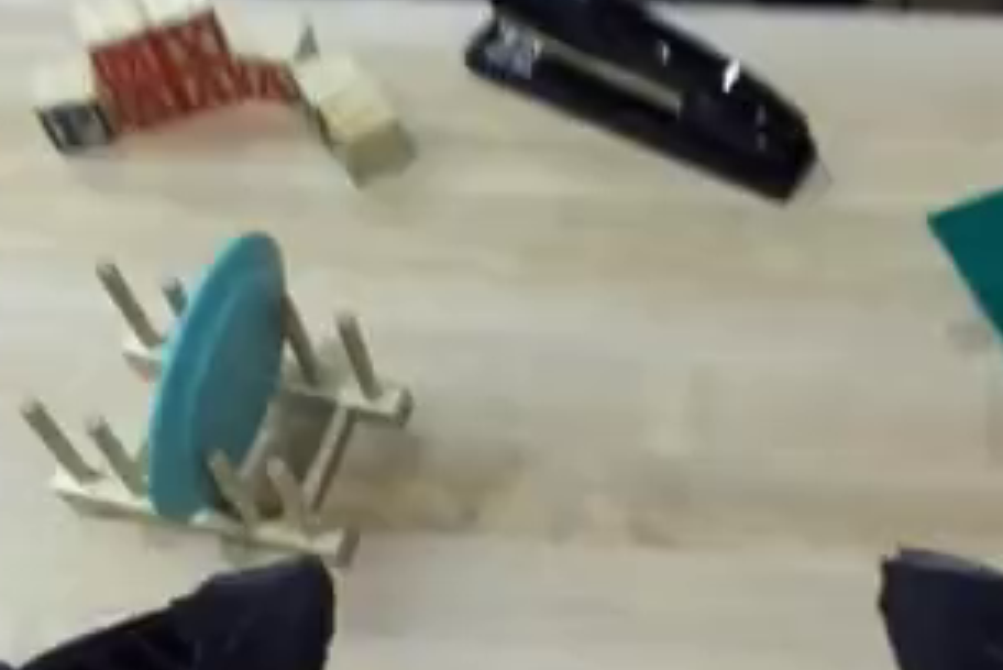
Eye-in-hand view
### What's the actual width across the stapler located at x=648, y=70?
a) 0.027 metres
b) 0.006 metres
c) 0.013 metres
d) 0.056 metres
d)

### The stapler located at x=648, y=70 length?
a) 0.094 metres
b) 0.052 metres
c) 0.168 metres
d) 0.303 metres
c)

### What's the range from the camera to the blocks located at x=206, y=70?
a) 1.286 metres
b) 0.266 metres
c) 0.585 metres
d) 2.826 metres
c)

